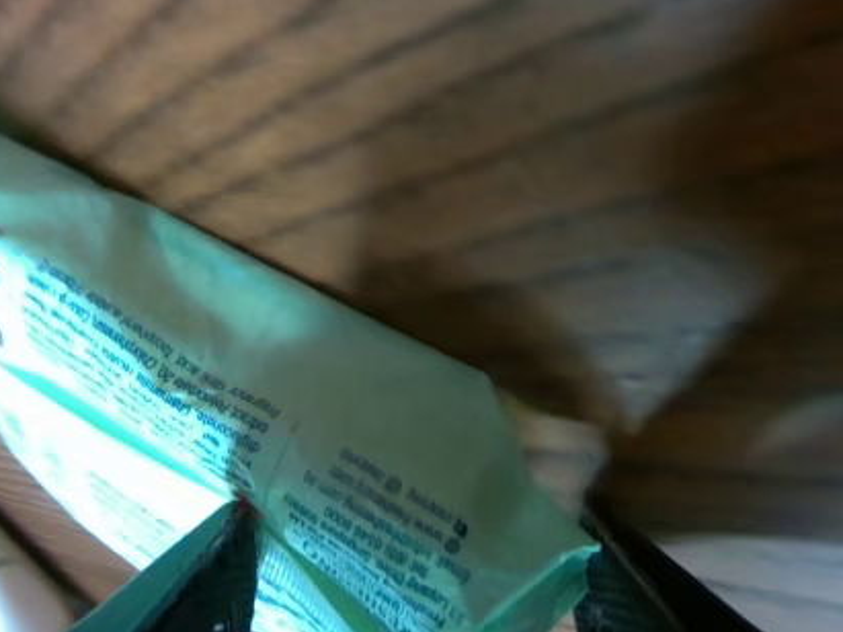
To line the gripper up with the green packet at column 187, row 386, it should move 3 cm to the left and 2 cm up.
